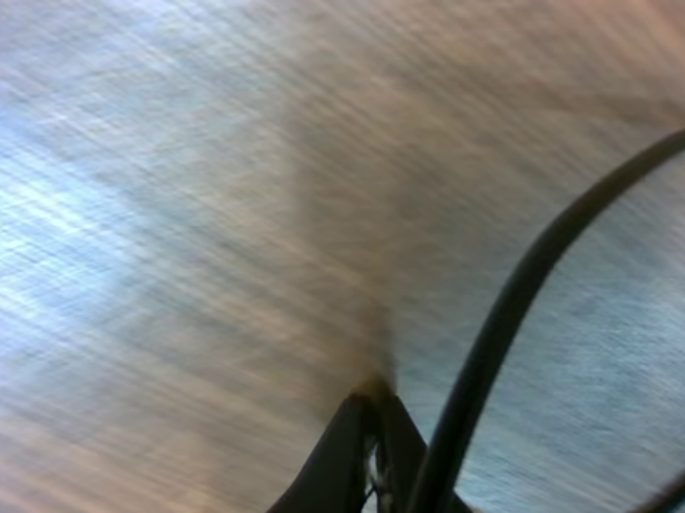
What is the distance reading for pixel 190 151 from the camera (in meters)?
0.078

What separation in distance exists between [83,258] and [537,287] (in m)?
0.083

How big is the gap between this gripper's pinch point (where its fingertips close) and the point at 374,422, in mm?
5

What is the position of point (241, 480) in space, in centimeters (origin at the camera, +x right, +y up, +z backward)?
(-2.2, -5.0, -10.4)

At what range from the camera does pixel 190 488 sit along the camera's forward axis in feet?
0.342

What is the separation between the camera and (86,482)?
0.340ft

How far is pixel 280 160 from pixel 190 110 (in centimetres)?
1.6

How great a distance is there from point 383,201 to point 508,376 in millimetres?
46

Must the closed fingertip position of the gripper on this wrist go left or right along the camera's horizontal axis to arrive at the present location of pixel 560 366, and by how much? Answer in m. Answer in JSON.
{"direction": "right", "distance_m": 0.040}

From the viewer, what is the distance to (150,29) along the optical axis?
7.1 cm

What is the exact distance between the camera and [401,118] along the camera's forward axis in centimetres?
7.6

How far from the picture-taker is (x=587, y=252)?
84 mm

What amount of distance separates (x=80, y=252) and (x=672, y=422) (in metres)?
0.127

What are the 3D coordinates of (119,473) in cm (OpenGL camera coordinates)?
(-4.8, -4.7, -10.3)

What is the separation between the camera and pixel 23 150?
0.078 metres

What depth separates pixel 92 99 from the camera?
7.5cm

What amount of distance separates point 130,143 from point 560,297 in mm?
82

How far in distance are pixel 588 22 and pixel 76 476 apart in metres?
0.132

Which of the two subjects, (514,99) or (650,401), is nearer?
(514,99)

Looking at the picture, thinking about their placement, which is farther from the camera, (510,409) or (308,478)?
(510,409)

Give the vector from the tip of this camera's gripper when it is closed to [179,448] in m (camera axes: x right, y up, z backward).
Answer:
(-0.040, -0.007, -0.005)

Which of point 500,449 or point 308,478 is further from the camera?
point 500,449

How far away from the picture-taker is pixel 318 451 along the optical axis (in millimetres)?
70

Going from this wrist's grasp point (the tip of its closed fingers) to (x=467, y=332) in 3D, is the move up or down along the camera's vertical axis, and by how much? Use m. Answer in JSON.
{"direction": "up", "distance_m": 0.019}

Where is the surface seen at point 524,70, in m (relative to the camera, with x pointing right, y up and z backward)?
(0.029, 0.030, -0.073)
